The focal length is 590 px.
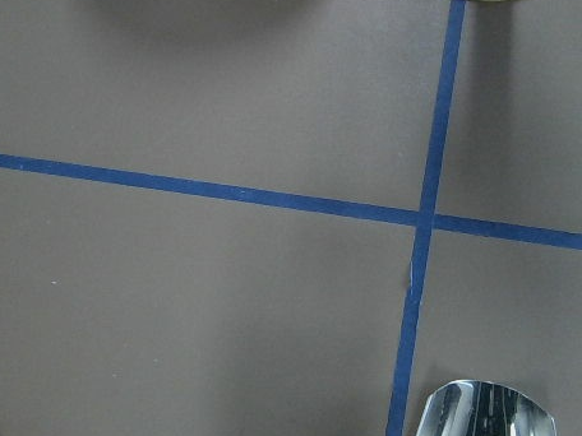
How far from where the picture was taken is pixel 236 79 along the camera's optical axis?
16.60 inches

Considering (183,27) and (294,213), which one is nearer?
(294,213)

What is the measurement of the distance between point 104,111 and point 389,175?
210 millimetres

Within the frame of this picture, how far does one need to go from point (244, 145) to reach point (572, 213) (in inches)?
8.63

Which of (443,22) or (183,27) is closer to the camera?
(443,22)

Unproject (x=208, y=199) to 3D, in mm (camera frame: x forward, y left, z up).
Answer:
(406, 56, 13)

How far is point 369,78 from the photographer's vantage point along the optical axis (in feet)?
1.331

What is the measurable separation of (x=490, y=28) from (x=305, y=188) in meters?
0.166

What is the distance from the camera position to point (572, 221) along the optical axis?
0.363m

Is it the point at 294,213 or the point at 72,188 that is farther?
the point at 72,188

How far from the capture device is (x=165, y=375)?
385 mm

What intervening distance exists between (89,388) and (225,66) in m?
0.238

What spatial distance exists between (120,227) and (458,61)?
0.844 ft

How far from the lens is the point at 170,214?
1.340 ft

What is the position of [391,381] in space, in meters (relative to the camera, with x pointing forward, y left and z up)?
(0.361, -0.062, -0.102)

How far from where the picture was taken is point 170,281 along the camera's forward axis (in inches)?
15.68

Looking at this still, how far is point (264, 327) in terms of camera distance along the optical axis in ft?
1.251

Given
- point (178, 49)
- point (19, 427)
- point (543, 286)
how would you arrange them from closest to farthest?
1. point (543, 286)
2. point (19, 427)
3. point (178, 49)

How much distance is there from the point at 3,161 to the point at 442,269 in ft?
1.050

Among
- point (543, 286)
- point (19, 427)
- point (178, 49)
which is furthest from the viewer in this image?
point (178, 49)

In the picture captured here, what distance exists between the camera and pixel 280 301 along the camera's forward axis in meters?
0.383

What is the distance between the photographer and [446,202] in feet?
1.243

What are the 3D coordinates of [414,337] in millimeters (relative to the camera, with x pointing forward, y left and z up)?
(364, -77, -75)
